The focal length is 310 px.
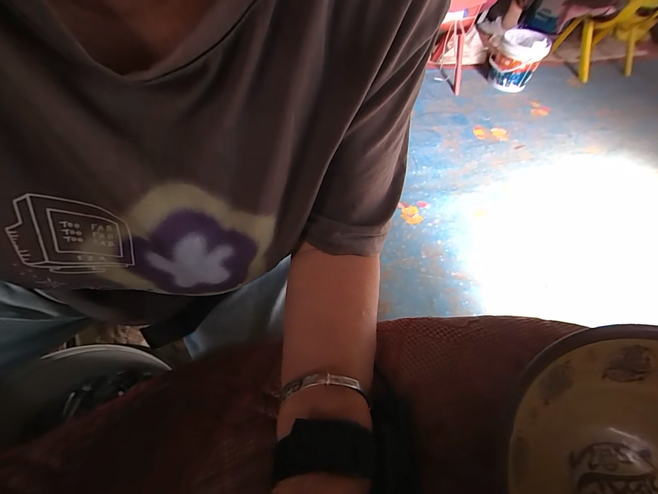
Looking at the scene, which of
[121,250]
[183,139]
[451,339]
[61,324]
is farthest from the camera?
[61,324]

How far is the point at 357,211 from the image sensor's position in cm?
25.5

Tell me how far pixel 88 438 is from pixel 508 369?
0.311 metres

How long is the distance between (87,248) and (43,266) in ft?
0.105

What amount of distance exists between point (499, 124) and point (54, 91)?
150.4 centimetres

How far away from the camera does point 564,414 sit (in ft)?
0.651

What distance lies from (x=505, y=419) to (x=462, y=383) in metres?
0.035

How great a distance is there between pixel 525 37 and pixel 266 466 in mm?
1887

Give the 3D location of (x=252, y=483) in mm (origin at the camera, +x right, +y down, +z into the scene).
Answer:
(-49, 151, 199)

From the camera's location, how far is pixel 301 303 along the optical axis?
26.0cm

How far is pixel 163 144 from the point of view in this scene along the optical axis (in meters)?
0.181

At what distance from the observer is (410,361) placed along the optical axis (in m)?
0.240

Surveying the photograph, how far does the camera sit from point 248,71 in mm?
165

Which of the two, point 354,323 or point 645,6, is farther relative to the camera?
point 645,6

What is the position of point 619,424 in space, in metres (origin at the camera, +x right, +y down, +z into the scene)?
(0.189, 0.115, 0.201)

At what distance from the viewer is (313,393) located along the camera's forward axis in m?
0.199

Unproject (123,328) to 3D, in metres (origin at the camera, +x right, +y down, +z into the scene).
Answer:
(-0.309, 0.123, 0.467)

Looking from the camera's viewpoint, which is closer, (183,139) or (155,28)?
(155,28)

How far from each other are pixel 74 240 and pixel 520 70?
5.864ft

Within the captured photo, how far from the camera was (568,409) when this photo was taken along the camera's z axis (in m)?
0.199

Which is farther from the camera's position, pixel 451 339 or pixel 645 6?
pixel 645 6

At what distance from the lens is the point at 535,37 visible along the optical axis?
4.552ft

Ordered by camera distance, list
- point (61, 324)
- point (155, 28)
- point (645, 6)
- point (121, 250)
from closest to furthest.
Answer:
point (155, 28) < point (121, 250) < point (61, 324) < point (645, 6)
